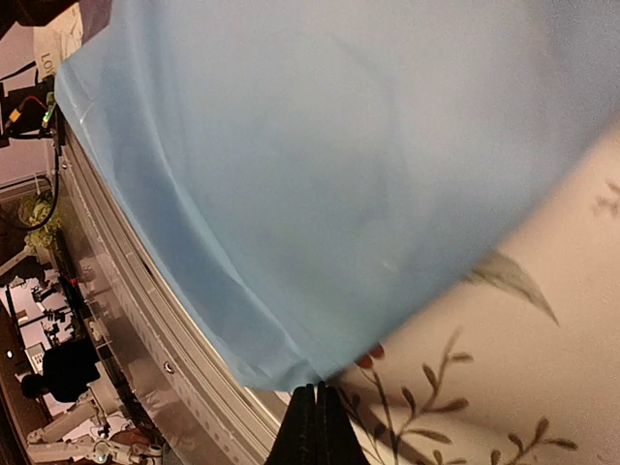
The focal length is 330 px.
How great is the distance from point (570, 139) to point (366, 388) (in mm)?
77

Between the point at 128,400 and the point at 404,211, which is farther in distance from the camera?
the point at 128,400

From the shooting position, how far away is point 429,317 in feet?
0.211

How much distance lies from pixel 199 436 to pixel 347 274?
0.866 feet

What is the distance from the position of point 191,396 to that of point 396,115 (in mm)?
223

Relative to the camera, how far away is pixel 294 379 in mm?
100

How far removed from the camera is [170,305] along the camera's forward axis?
169mm

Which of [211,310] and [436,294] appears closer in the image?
[436,294]

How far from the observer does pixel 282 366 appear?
103 millimetres

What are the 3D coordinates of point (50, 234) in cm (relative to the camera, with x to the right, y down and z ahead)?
(-62.3, 1.0, 61.9)

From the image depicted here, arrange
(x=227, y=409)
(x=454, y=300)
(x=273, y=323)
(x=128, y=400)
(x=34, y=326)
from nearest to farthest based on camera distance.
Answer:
(x=454, y=300) < (x=273, y=323) < (x=227, y=409) < (x=128, y=400) < (x=34, y=326)

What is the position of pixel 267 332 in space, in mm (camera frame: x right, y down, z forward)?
(-14, 34, 105)

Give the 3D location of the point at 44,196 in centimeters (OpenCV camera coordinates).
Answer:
(-61.0, -7.8, 57.9)

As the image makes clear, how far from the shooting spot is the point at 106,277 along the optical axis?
0.928ft

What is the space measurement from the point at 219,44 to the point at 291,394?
117mm

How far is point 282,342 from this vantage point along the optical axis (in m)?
0.102

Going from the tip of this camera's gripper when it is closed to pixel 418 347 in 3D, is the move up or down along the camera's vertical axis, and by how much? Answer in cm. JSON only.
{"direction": "up", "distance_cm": 2.6}

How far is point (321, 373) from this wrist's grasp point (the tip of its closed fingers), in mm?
9

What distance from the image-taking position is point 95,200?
0.238 m

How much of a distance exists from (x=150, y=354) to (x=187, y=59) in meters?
0.246

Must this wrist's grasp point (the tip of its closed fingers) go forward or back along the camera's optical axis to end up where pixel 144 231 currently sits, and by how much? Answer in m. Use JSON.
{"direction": "forward", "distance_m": 0.023}

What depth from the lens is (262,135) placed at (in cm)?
7.8

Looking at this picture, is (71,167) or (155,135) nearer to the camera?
(155,135)

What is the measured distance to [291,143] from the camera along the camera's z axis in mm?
73

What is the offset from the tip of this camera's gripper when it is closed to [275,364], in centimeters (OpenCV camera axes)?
(-1.3, -0.7, 1.1)

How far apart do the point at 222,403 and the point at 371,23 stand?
0.187 meters

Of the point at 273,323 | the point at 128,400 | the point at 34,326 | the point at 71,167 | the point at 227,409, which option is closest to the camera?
the point at 273,323
